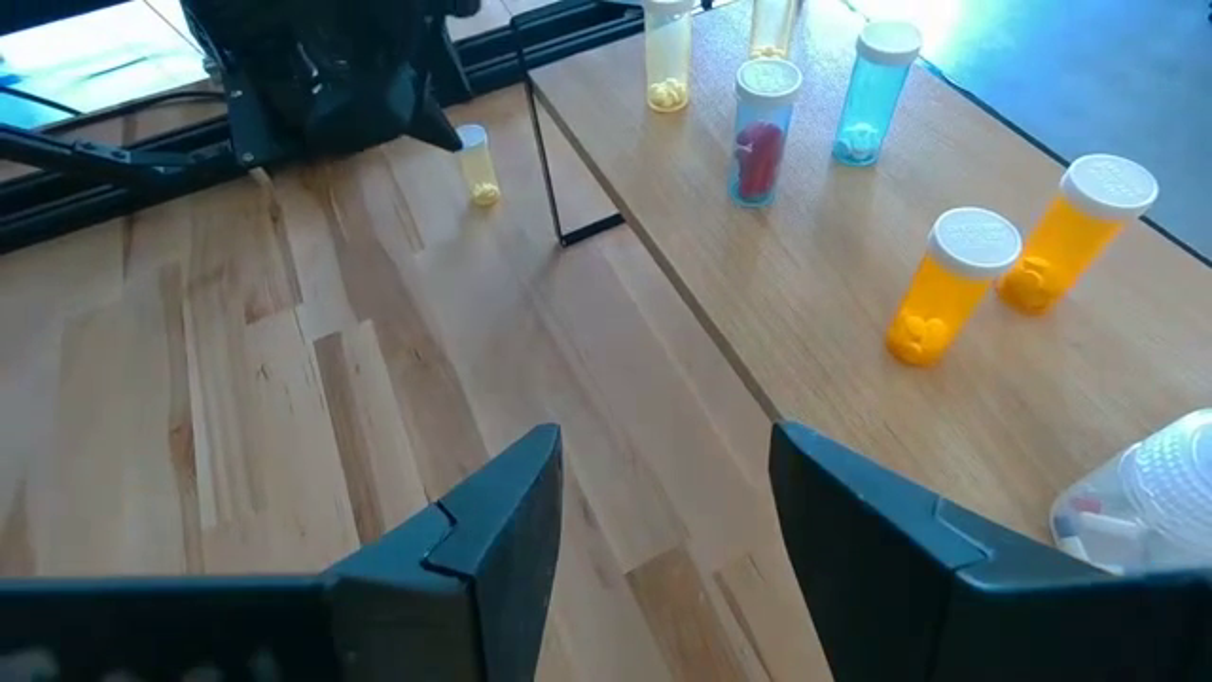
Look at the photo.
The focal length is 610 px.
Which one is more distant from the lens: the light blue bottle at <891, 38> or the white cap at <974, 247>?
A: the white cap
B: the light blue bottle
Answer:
B: the light blue bottle
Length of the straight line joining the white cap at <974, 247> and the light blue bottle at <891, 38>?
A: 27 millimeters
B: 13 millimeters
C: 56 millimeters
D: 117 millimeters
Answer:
D: 117 millimeters
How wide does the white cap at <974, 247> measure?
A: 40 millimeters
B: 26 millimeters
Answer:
B: 26 millimeters
